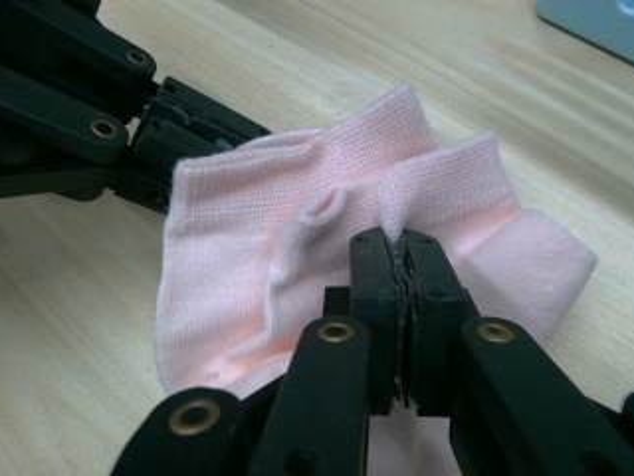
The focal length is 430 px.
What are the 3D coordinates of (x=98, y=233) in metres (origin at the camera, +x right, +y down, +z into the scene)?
(-0.073, -0.002, 0.151)

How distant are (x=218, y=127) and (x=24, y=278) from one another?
0.094m

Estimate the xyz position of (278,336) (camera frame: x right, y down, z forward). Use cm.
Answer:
(-0.8, 2.1, 9.4)

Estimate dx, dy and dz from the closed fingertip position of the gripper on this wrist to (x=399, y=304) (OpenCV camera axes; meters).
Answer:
(-0.004, 0.005, -0.038)

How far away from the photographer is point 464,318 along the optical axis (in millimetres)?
70

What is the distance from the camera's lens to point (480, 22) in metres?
0.147

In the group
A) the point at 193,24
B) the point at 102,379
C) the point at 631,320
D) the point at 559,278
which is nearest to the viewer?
the point at 559,278

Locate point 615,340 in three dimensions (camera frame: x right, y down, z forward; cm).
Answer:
(7.9, 2.7, 10.6)

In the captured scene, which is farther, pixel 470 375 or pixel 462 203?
pixel 462 203

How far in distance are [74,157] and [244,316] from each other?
0.049 m

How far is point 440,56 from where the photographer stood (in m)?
0.146

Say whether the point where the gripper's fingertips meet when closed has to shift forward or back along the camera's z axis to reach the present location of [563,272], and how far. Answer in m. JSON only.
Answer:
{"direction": "back", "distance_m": 0.024}

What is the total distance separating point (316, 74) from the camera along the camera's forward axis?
15.4cm

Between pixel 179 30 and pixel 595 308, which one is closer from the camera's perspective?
pixel 595 308

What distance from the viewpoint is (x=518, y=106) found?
133 mm

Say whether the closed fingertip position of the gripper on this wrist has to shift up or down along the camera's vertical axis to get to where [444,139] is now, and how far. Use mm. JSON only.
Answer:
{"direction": "up", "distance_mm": 38}

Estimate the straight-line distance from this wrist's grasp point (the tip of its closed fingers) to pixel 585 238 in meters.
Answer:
0.058

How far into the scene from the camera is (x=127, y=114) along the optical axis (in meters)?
0.116

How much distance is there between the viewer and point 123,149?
0.314 ft

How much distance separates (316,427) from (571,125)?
0.410ft

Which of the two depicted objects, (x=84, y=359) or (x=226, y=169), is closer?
(x=226, y=169)

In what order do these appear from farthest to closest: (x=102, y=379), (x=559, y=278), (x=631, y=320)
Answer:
1. (x=102, y=379)
2. (x=631, y=320)
3. (x=559, y=278)

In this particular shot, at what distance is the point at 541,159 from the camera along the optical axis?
126 millimetres

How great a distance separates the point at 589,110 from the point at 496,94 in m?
0.029

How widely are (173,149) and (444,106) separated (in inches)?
3.41

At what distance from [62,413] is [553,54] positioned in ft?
0.625

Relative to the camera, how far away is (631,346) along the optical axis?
0.345 feet
